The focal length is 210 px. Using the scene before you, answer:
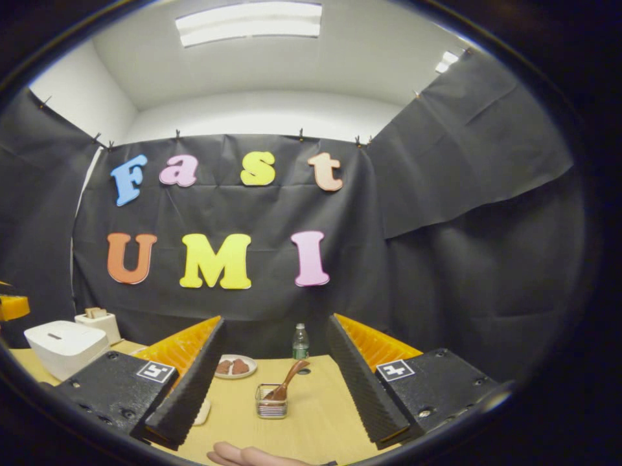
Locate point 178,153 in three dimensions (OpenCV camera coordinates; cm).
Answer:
(-80.1, -58.0, 101.0)

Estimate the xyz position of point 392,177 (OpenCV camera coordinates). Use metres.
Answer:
(0.485, -0.358, 1.098)

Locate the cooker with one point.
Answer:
(65,346)

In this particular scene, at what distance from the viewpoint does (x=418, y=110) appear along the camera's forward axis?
843mm

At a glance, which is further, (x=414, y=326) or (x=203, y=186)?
(x=203, y=186)

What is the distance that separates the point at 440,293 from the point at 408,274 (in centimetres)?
22.9

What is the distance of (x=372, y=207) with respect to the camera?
1.180 metres

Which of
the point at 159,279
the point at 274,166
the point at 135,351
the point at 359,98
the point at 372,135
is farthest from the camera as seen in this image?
the point at 359,98

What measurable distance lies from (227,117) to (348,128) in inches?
50.62

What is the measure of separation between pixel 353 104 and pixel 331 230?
2.252 m

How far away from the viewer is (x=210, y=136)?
1.123 metres

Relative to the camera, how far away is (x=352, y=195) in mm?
1180

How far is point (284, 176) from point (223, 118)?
1.303 metres

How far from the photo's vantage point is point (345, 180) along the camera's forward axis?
122.6 centimetres

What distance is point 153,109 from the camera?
1.573 metres

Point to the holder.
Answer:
[271,406]

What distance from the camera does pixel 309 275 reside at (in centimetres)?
99.5

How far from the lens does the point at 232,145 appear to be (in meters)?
1.147

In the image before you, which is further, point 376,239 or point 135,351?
point 376,239
